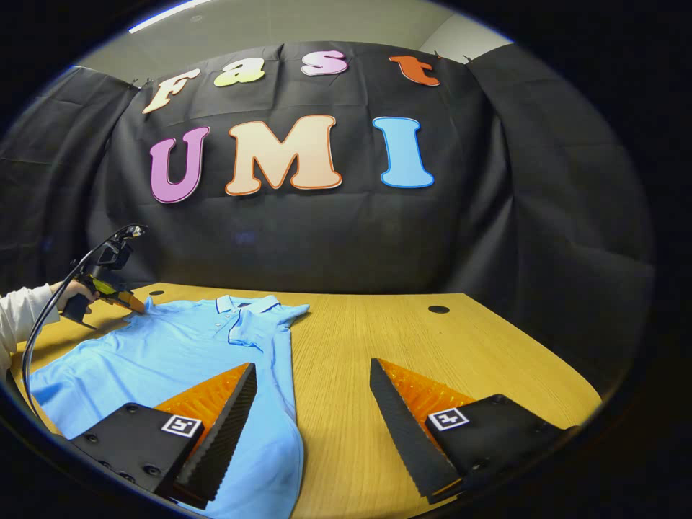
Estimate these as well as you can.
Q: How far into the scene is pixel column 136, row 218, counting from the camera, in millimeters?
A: ~615 mm
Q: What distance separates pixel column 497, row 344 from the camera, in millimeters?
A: ~342 mm
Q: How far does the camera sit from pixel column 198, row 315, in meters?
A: ~0.435 m
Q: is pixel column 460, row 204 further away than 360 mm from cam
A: yes
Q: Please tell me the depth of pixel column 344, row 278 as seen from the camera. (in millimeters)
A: ~709 mm
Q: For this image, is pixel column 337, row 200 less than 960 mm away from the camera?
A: yes
